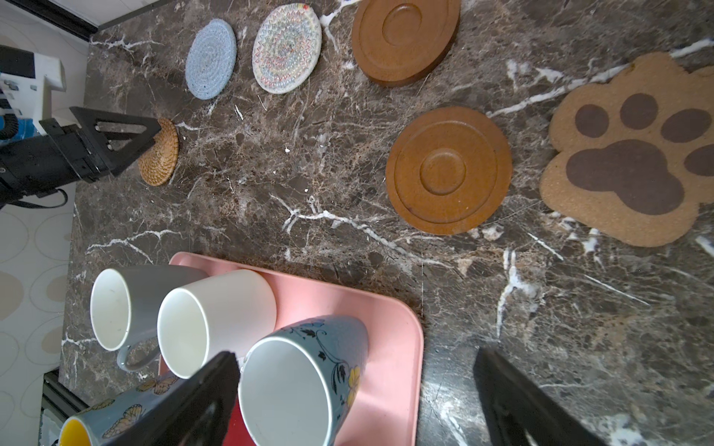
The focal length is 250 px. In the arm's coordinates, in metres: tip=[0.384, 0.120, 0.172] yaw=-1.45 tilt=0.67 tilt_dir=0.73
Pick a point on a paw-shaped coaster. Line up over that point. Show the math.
Paw-shaped coaster: at (628, 178)
Spot straight below the gripper: (422, 288)
Error right in the image ~ 0.149 m
Error up in the image ~ 0.085 m
Image right, in the arm's axes = (cos(yaw), sin(yaw)) = (cos(-1.45), sin(-1.45)) = (0.121, -0.993)
Image up, in the arm's axes = (-sin(yaw), cos(yaw)) = (0.993, 0.121)
Move = error right * image right + error up * image up = 0.149 * (0.121, -0.993) + 0.085 * (0.993, 0.121) = (0.102, -0.138) m
New position = tip + move = (0.384, 0.120) + (0.102, -0.138) = (0.486, -0.018) m
Distance to move = sqrt(0.102**2 + (-0.138)**2) = 0.172 m
Lined up already (within 0.02 m)? 0.172 >= 0.02, so no
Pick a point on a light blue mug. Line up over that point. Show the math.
Light blue mug: at (303, 369)
Spot straight below the gripper: (422, 288)
Error right in the image ~ -0.103 m
Error up in the image ~ -0.069 m
Image right, in the arm's axes = (cos(yaw), sin(yaw)) = (cos(-1.45), sin(-1.45)) = (0.121, -0.993)
Image up, in the arm's axes = (-sin(yaw), cos(yaw)) = (0.993, 0.121)
Move = error right * image right + error up * image up = -0.103 * (0.121, -0.993) + (-0.069) * (0.993, 0.121) = (-0.081, 0.094) m
New position = tip + move = (0.384, 0.120) + (-0.081, 0.094) = (0.303, 0.214) m
Distance to move = sqrt((-0.081)**2 + 0.094**2) = 0.124 m
Lined up already (within 0.02 m)? 0.124 >= 0.02, so no
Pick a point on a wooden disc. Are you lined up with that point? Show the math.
Wooden disc: at (450, 168)
Spot straight below the gripper: (422, 288)
Error right in the image ~ 0.028 m
Error up in the image ~ 0.105 m
Image right, in the arm's axes = (cos(yaw), sin(yaw)) = (cos(-1.45), sin(-1.45)) = (0.121, -0.993)
Image up, in the arm's axes = (-sin(yaw), cos(yaw)) = (0.993, 0.121)
Move = error right * image right + error up * image up = 0.028 * (0.121, -0.993) + 0.105 * (0.993, 0.121) = (0.108, -0.015) m
New position = tip + move = (0.384, 0.120) + (0.108, -0.015) = (0.492, 0.105) m
Distance to move = sqrt(0.108**2 + (-0.015)**2) = 0.109 m
Lined up (within 0.02 m)? 0.109 >= 0.02, so no
